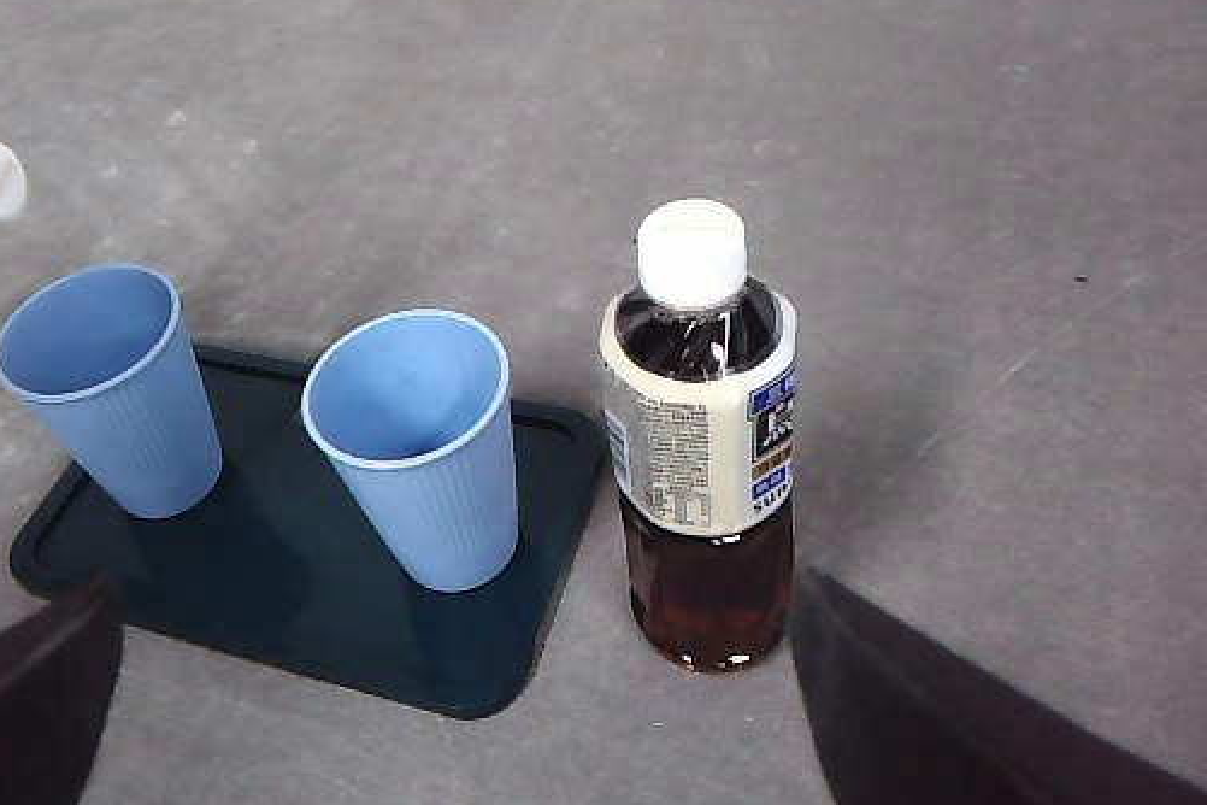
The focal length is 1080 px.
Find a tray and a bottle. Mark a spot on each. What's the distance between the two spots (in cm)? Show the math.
Tray: at (273, 574), depth ~ 49.5 cm
Bottle: at (702, 338), depth ~ 31.7 cm
Offset across the image ~ 18.8 cm
Depth offset = 49.5 - 31.7 = 17.8 cm
Distance = sqrt(offset across the image**2 + depth offset**2) = sqrt(18.8**2 + 17.8**2) = 25.9 cm
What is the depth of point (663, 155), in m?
0.654
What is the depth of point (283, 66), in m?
0.795
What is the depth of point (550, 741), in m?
0.425
